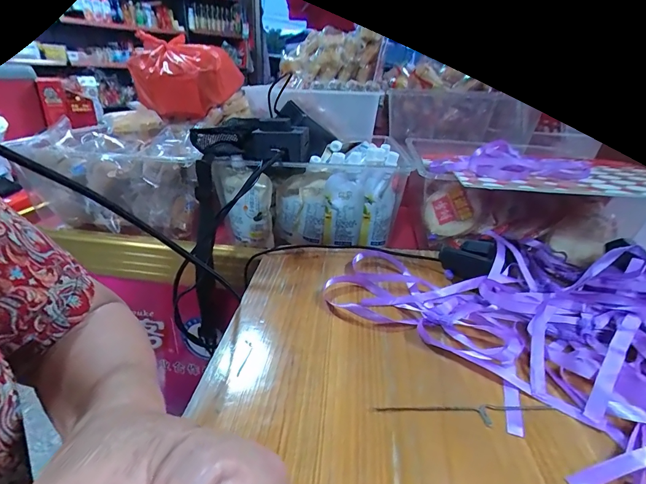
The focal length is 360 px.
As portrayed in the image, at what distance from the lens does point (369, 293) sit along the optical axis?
0.371 m

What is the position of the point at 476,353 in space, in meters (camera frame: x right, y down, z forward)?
(0.124, 0.090, 0.289)

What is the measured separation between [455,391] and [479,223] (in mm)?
296

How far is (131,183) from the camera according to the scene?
0.582 m

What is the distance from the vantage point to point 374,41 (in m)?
0.963

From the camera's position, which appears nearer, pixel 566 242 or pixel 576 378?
pixel 576 378

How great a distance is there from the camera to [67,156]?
1.792 ft

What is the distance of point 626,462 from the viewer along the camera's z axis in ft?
0.661

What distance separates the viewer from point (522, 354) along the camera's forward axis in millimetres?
289

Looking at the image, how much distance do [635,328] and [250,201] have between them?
17.65 inches

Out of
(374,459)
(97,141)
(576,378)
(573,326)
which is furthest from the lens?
(97,141)

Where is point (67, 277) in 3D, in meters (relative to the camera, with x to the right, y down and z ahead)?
(-0.175, 0.025, 0.245)

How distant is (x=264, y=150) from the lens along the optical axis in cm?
50.9

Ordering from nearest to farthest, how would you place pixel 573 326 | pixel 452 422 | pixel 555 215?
1. pixel 452 422
2. pixel 573 326
3. pixel 555 215

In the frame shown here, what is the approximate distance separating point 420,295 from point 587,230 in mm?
303

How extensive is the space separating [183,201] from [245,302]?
0.249 meters

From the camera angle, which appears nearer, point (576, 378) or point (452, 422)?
point (452, 422)

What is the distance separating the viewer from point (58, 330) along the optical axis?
0.241 m

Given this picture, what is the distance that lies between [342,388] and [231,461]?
0.173 metres

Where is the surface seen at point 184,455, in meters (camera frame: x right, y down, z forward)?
(-0.038, 0.059, 0.098)

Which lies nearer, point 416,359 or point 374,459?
point 374,459

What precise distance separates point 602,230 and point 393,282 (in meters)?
0.341

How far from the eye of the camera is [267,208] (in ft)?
1.751
